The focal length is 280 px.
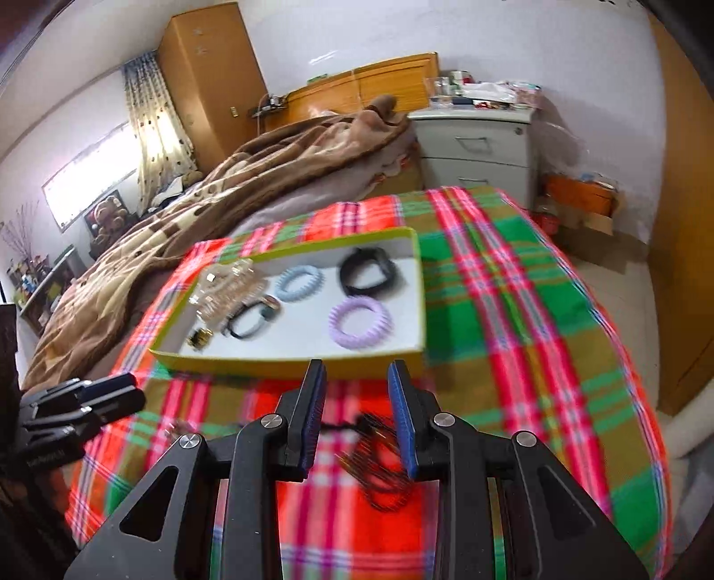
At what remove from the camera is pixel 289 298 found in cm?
27.6

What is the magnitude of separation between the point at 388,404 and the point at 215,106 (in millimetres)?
2214

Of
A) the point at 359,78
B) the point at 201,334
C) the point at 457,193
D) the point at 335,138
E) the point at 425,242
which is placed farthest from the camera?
the point at 359,78

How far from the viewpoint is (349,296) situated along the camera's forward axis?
0.25 m

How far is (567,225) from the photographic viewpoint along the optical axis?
78.7 cm

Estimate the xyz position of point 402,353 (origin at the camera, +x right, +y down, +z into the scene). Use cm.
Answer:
(2.8, 3.2, 16.2)

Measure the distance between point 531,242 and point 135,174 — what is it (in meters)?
2.73

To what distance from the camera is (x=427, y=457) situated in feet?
0.22

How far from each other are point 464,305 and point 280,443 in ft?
0.62

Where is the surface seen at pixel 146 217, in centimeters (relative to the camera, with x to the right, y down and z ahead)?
(-166.9, -65.3, 166.1)

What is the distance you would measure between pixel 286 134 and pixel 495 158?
108.0cm

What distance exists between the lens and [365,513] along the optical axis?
12.4 cm

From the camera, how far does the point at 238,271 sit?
28.8cm

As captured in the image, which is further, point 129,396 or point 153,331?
point 153,331

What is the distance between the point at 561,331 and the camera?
0.17 meters

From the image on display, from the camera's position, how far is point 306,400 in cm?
8.8

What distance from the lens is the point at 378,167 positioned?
77.3cm

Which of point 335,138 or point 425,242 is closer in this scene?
point 425,242

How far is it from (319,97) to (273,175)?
1.11 m

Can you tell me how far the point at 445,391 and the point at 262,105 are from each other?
2.17m

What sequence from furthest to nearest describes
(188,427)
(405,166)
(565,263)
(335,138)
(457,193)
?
(335,138)
(405,166)
(457,193)
(565,263)
(188,427)

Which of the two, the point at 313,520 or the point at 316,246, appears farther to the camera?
the point at 316,246

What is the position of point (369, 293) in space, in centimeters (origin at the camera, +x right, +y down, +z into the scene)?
(1.3, -0.5, 24.4)
